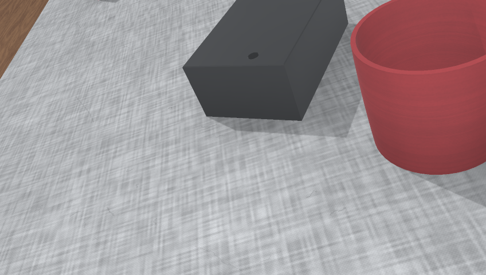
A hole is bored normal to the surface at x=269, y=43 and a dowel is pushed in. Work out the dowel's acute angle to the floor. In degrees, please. 90 deg.
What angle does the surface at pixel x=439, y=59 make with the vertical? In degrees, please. 3 deg.
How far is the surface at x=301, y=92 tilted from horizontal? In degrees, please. 90 deg.
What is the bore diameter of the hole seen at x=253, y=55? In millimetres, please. 6 mm.
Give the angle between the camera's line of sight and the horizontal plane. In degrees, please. 39 deg.
